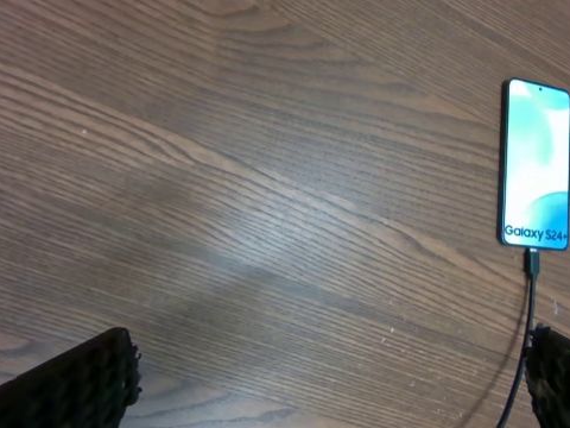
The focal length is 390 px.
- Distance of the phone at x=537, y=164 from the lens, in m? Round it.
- 0.34 metres
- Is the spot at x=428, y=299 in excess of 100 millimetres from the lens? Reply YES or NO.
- YES
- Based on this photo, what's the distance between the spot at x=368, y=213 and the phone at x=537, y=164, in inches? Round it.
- 7 inches
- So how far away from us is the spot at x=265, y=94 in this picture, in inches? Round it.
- 12 inches
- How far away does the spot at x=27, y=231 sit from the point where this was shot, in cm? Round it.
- 27 centimetres
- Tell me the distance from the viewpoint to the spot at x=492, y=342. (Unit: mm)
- 325 millimetres
